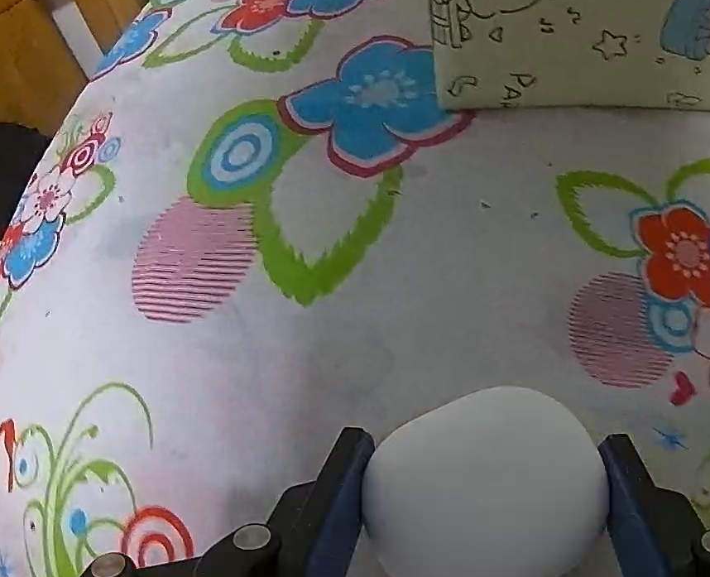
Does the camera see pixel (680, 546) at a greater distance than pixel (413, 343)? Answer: no
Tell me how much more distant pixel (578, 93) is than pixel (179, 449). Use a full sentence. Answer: From the viewpoint, pixel (578, 93) is farther than pixel (179, 449) by approximately 2.3 cm.
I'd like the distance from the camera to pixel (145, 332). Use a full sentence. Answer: The depth of pixel (145, 332) is 17.6 cm.
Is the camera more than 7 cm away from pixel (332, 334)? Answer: yes
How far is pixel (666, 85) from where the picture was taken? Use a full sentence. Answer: In this image, the depth of pixel (666, 85) is roughly 15.9 cm.
